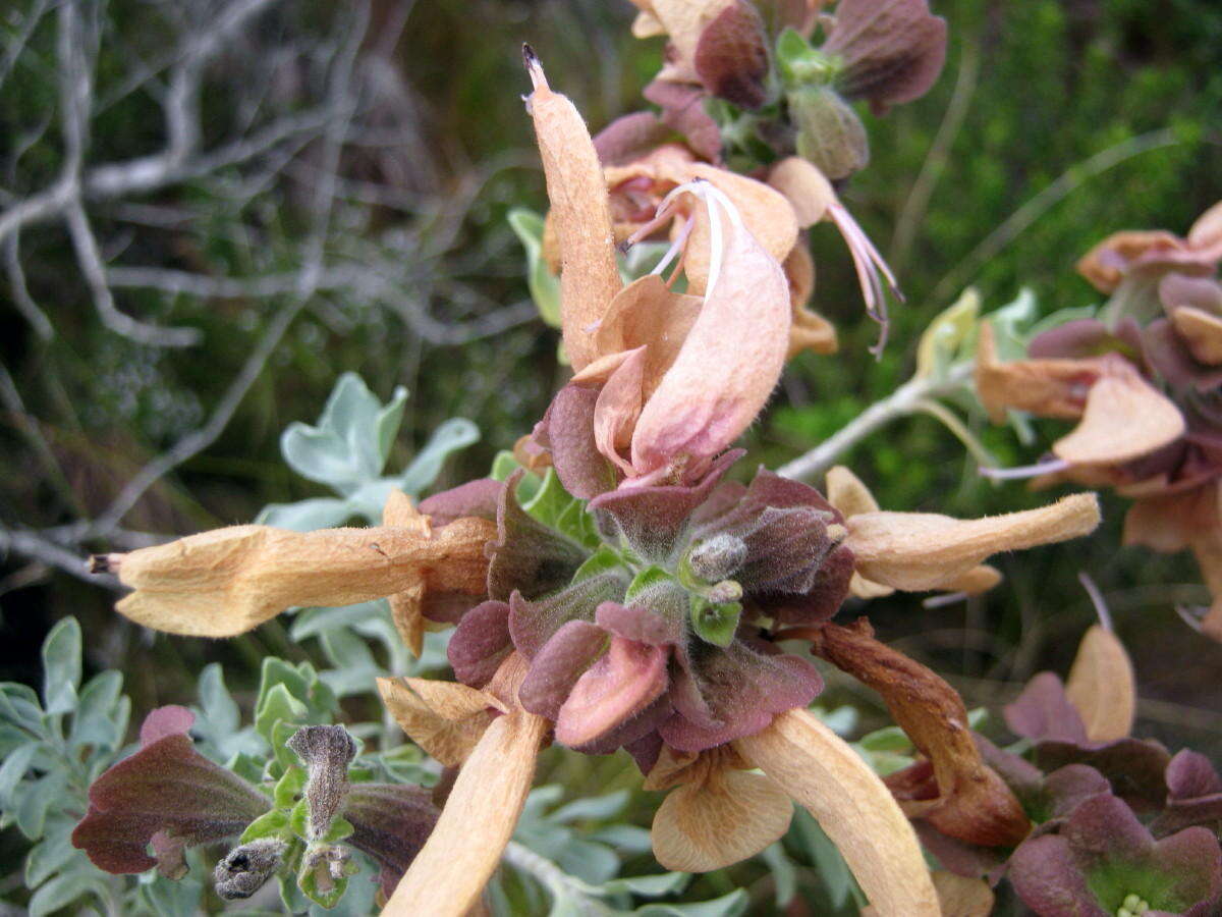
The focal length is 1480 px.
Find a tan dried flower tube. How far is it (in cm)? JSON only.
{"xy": [288, 570], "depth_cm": 14.7}
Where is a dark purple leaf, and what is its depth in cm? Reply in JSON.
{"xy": [163, 802], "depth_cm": 16.2}
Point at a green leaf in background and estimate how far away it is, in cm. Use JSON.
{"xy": [344, 436], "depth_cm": 22.7}
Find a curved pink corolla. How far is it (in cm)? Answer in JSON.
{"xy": [719, 353], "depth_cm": 14.5}
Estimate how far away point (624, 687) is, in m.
0.143
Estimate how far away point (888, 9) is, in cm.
18.8
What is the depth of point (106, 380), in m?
0.329
